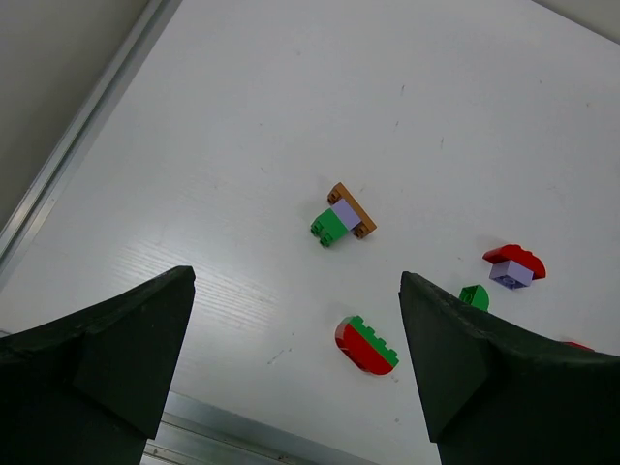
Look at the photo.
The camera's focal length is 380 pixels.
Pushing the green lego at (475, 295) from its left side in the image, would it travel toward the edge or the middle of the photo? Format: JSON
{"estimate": "the edge"}
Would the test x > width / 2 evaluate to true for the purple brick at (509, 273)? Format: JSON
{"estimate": "yes"}
